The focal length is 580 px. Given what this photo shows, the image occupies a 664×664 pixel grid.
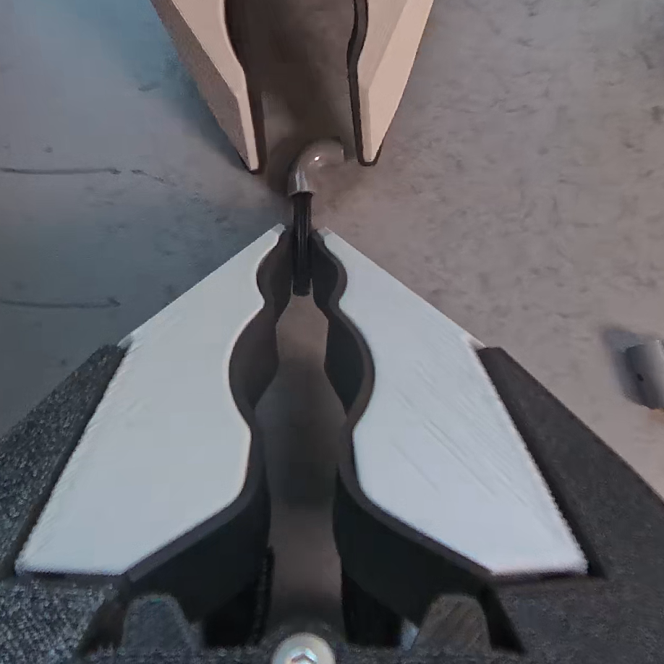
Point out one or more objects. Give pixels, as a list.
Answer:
- thin black axle (301,257)

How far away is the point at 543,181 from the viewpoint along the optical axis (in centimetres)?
16.0

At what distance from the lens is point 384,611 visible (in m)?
0.140

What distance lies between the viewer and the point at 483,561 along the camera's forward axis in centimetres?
6.7

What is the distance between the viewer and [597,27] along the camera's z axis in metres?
0.169

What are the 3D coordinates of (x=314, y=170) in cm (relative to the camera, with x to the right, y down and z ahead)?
(-0.5, -4.5, 15.4)

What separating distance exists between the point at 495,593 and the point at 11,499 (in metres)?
0.057

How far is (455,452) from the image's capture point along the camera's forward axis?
7.9cm

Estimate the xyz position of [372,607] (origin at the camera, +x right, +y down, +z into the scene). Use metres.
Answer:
(0.009, 0.063, 0.140)

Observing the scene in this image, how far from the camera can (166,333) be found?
0.097 metres

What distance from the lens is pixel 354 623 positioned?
14.0 centimetres

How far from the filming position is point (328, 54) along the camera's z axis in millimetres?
163
